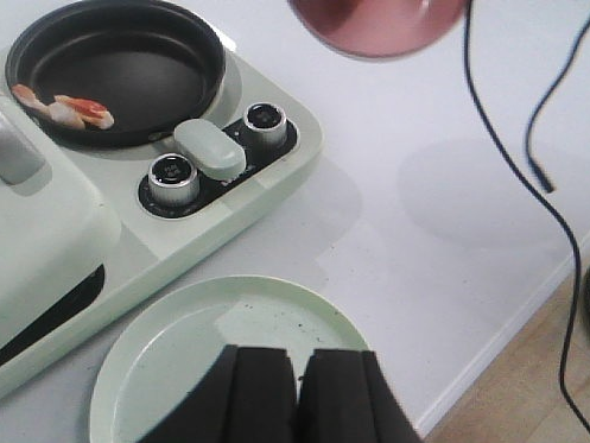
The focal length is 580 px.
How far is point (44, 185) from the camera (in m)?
0.32
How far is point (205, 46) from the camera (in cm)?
49.5
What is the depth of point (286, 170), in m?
0.43
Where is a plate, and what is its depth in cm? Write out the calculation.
Pixel: (172, 343)
Endpoints: (91, 398), (321, 298)
Apparent span = sqrt((321 - 91)^2 + (398 - 298)^2) = 251 px
True span ≈ 16.5 cm
Depth = focal length * true span / apparent span = 580 * 16.5 / 251 = 38.1 cm
